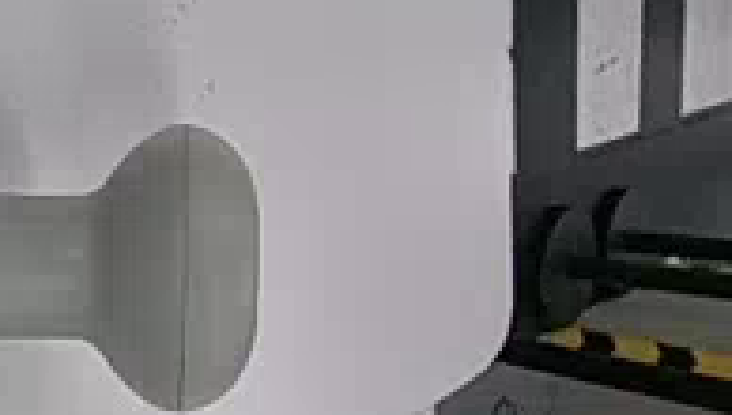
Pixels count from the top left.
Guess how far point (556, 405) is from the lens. It's roughly 231.8 centimetres from the lens.
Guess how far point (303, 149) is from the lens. It's roughly 34.3 centimetres from the lens.
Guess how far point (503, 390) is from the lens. It's roughly 210.5 centimetres from the lens.
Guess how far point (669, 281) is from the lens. It's roughly 205.5 centimetres from the lens.
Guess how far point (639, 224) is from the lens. It's roughly 266.2 centimetres from the lens.
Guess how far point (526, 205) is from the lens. It's roughly 211.8 centimetres from the lens.
